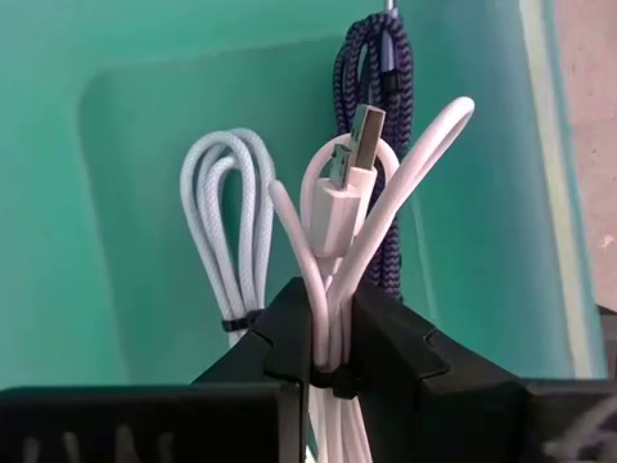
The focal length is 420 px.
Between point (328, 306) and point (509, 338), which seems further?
point (509, 338)

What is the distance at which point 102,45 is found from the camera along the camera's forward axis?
0.130m

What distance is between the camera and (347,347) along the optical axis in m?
0.097

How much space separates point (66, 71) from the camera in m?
0.128

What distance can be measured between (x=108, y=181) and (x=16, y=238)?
33 millimetres

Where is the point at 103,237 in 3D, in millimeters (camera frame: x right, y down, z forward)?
(-66, 2, 133)

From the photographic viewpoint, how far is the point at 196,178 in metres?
0.133

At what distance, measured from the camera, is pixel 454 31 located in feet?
0.468

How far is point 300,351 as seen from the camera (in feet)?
0.223

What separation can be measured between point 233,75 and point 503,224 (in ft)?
0.343

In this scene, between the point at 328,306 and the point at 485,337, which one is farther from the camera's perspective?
the point at 485,337

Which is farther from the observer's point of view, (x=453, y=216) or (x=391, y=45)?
(x=453, y=216)

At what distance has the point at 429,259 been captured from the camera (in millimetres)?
150

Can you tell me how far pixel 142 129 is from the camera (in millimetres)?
133

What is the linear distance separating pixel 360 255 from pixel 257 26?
88mm

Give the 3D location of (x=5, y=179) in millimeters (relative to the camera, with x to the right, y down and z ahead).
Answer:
(-95, -16, 127)

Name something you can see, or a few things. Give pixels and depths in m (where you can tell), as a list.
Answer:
- bin floor [18,193]: 0.128 m
- dark braided cable [383,77]
- smooth white cable [332,245]
- metal plug [366,129]: 0.098 m
- white braided cable [229,219]

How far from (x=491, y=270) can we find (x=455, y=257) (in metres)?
0.013
